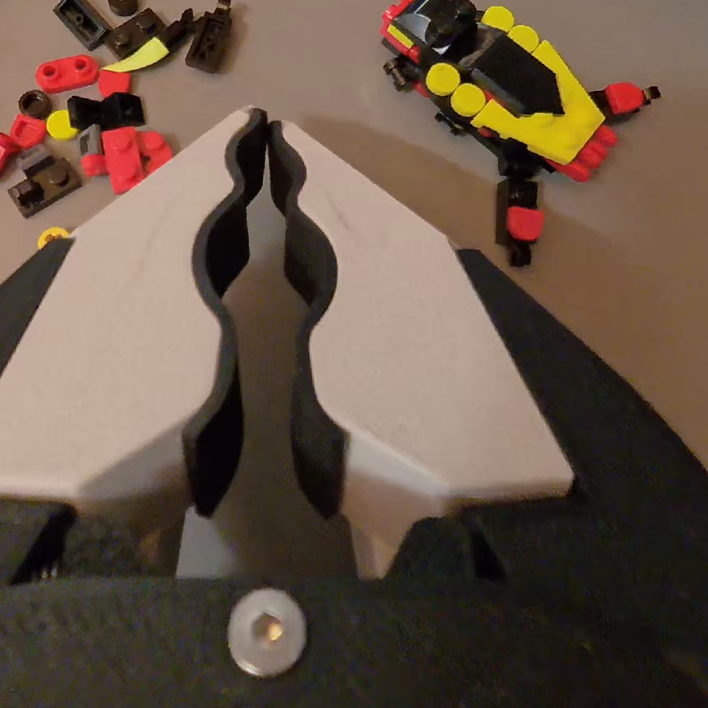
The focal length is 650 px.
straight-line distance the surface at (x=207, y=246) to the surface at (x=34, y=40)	108 millimetres.
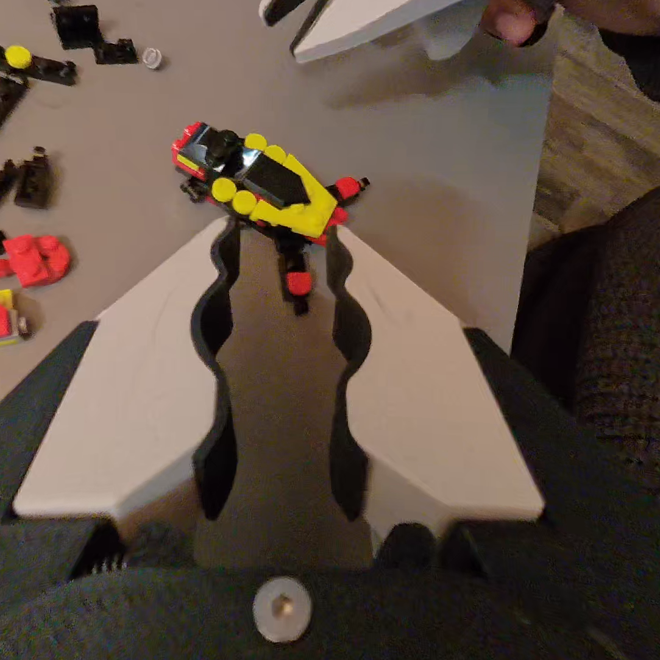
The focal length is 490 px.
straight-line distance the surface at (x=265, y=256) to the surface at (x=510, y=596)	141 millimetres.
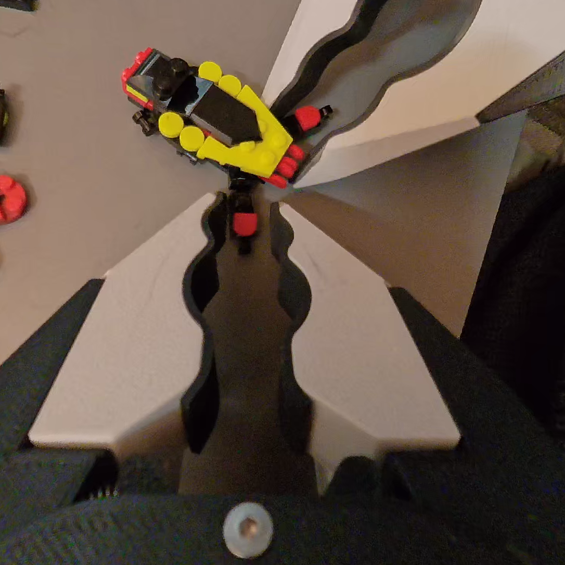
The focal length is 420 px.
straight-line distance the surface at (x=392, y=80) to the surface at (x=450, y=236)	79 millimetres.
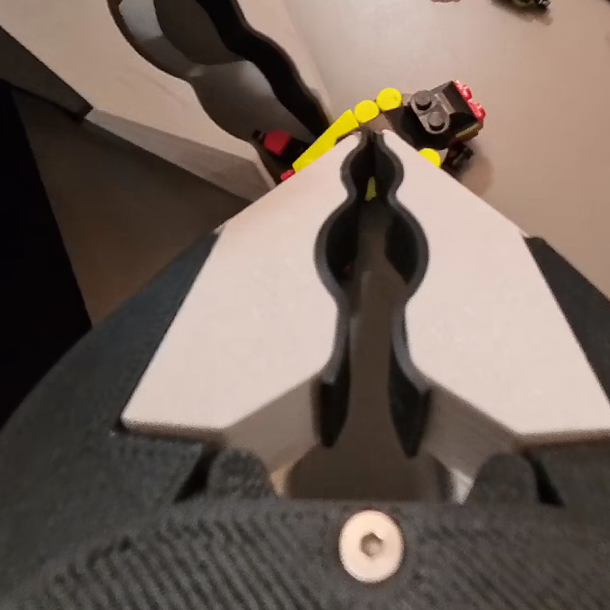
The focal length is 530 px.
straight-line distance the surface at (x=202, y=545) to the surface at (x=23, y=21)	120 millimetres.
